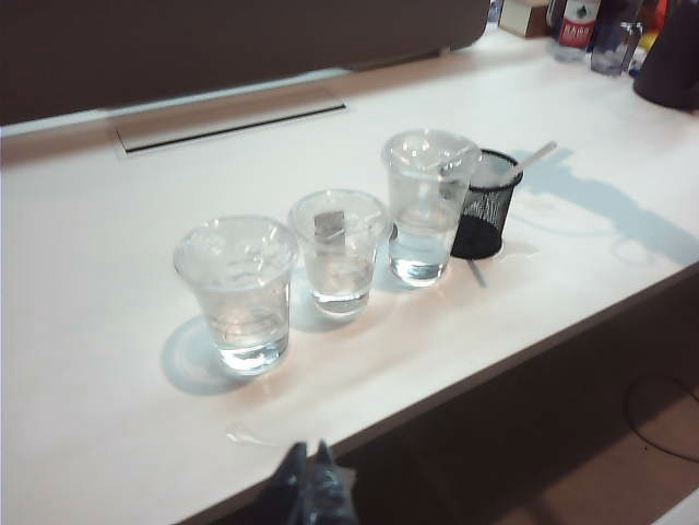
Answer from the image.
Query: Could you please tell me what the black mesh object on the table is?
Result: It is a black mesh holder, like a pen cup.
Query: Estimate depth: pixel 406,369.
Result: 45.9cm.
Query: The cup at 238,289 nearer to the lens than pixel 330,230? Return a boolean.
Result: True
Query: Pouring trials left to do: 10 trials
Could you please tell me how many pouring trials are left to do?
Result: There are 10 trials left to do.
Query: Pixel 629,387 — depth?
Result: 136.6cm.
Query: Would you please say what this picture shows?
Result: The picture shows three clear plastic cups holding some clear liquid, lined up on a white table beside a black mesh holder.
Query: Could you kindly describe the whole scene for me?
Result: A white table holds a row of three clear cups with clear liquid in them, next to a black mesh holder. A dark panel stands along the back of the table, and a bottle and other items sit in the far corner. The dark tip of a gripper shows at the bottom edge, and a thin cable lies on the floor to the right.
